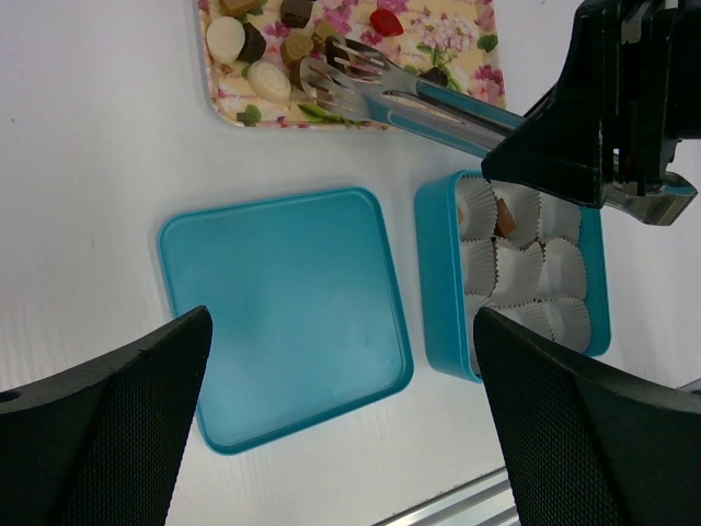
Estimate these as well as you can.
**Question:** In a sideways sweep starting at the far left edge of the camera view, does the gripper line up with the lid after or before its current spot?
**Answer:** before

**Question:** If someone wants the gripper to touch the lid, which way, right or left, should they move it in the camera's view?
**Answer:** left

